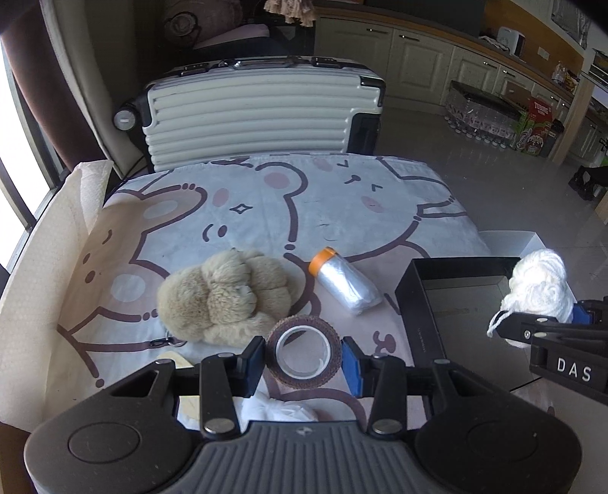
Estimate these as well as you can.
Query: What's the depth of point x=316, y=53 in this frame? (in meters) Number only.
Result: 0.992
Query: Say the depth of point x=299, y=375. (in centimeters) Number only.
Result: 13.5
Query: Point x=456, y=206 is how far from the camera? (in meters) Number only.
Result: 0.494
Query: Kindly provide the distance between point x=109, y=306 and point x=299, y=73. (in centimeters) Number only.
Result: 50.1
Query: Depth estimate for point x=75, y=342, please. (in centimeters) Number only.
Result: 30.3
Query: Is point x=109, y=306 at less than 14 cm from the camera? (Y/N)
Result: N.
